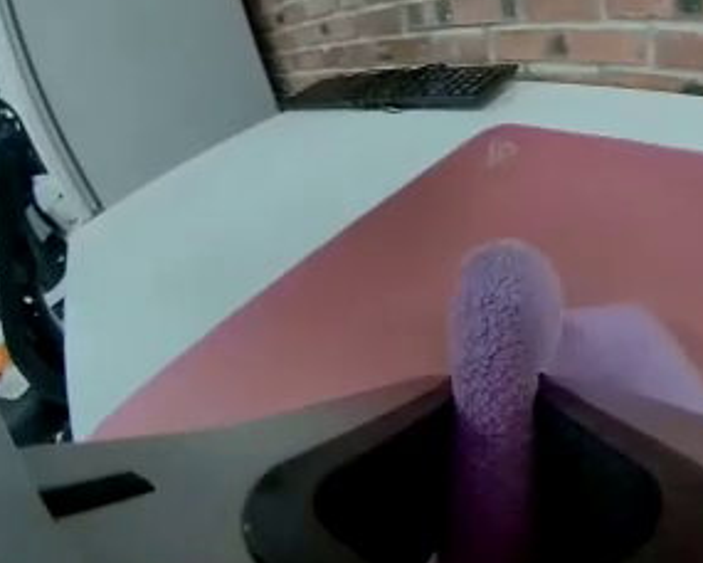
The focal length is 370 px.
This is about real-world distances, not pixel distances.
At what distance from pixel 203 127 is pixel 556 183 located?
86.5 cm

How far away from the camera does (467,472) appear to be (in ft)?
0.319

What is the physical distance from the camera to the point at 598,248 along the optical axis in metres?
0.183

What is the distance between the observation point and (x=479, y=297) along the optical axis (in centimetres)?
9.8

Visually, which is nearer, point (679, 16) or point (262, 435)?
point (262, 435)

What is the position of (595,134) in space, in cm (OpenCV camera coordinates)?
(21.4, -12.8, 26.5)

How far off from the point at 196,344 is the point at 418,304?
5.94 inches

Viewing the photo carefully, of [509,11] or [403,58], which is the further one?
[403,58]

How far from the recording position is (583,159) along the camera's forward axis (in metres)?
0.247

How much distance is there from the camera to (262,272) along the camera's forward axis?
299mm

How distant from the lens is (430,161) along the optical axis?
0.336 m

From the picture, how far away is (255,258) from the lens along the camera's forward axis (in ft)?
1.043

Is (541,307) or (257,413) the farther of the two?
(257,413)

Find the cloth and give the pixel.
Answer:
(506, 364)

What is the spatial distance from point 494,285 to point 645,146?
0.261 metres

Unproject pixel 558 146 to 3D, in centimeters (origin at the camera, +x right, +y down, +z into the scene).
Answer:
(17.6, -11.4, 27.3)

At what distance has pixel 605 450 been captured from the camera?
0.065 metres

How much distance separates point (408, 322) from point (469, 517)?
0.119 m
